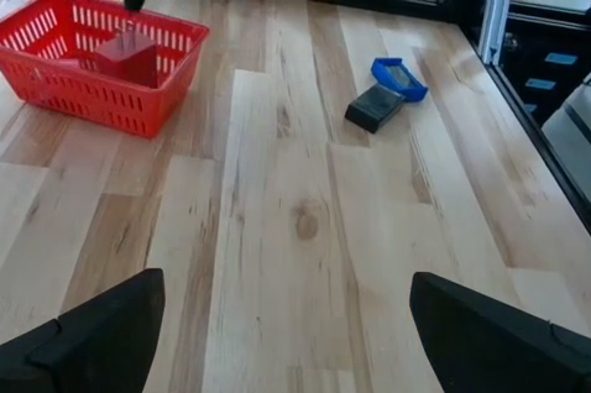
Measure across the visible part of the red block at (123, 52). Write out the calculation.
Real size ~ 4.6 cm
Edge pixels: (98, 46), (156, 62)
Size in pixels = sqrt((156 - 98)**2 + (62 - 46)**2) = 60 px
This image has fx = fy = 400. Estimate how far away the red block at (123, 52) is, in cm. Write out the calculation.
Distance = focal length * real size / size in pixels = 400 * 4.6 / 60 = 30.7 cm
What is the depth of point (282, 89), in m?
0.411
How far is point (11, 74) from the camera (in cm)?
31.7
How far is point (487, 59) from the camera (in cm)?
51.4
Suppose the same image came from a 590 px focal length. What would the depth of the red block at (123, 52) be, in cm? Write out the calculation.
Distance = focal length * real size / size in pixels = 590 * 4.6 / 60 = 45.2 cm
